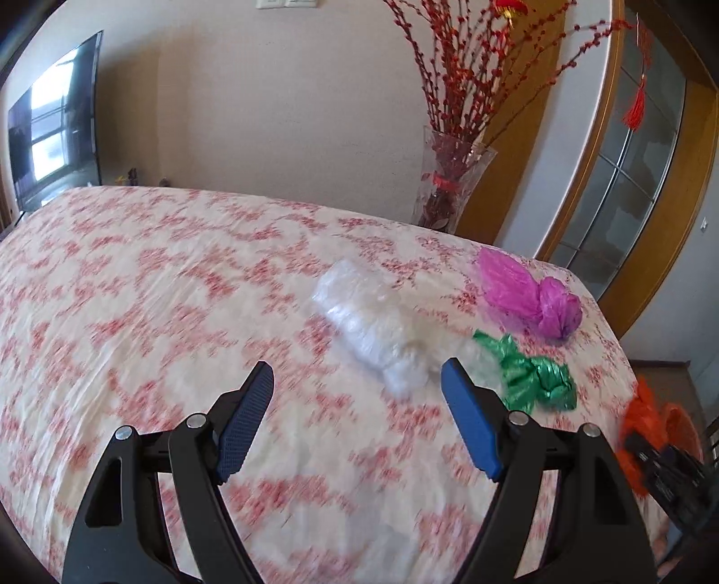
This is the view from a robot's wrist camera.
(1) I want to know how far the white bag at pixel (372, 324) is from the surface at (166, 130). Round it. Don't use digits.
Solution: ninety-seven centimetres
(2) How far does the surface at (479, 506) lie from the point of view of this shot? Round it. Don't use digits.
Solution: thirteen centimetres
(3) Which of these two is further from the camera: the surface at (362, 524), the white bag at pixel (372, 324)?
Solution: the white bag at pixel (372, 324)
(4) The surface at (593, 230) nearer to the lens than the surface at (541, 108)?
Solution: no
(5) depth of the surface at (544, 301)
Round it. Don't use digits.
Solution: twenty-five centimetres
